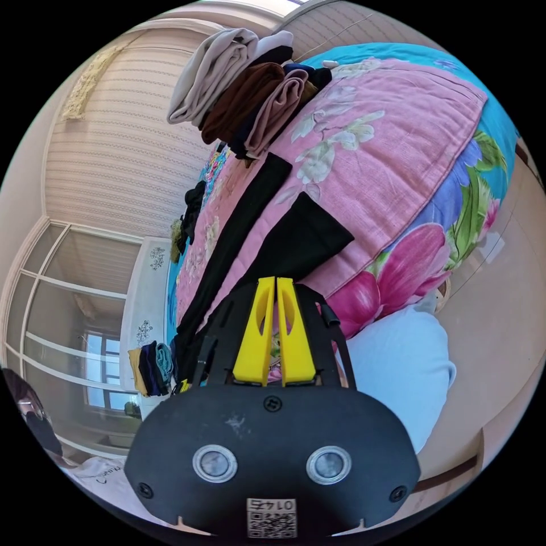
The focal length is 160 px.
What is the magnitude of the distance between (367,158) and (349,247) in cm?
12.0

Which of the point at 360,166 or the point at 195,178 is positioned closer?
the point at 360,166

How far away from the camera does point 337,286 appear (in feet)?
0.624

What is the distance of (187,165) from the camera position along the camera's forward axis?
1.469 metres

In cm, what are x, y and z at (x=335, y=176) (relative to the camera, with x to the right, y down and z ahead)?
(8.5, -14.3, 18.5)

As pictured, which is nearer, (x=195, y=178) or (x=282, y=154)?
(x=282, y=154)

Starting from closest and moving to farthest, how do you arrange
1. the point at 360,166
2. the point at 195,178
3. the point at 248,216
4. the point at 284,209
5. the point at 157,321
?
the point at 360,166 < the point at 284,209 < the point at 248,216 < the point at 157,321 < the point at 195,178

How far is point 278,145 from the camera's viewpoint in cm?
31.8

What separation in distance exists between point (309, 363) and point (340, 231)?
0.161m

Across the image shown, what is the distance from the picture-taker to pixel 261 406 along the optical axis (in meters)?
0.043

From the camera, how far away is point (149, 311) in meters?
1.421

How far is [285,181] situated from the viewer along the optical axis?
28.1 cm

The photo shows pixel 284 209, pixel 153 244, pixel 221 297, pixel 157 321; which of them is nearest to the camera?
pixel 284 209

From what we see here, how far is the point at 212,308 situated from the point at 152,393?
0.936 meters

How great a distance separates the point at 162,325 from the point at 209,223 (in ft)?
4.531

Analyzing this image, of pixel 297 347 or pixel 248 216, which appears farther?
pixel 248 216

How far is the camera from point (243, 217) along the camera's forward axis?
0.361 m

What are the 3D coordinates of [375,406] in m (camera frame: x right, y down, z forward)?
(0.036, 0.045, 0.040)

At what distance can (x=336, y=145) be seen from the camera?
18.3cm

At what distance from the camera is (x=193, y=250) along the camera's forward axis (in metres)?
0.865

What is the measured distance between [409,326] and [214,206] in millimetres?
778

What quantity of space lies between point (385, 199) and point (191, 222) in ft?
3.855

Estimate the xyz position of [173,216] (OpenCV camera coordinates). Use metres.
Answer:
(-1.428, -0.901, 1.909)
